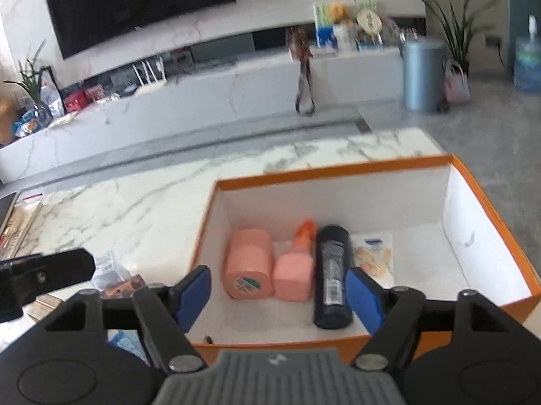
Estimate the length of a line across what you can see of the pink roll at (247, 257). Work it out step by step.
Actual span ≈ 8.8 cm
Edge pixels: (247, 228), (247, 299)
Apparent span = 299 - 228 = 71 px
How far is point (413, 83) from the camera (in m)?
1.58
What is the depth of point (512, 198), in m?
0.98
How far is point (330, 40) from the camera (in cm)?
179.4
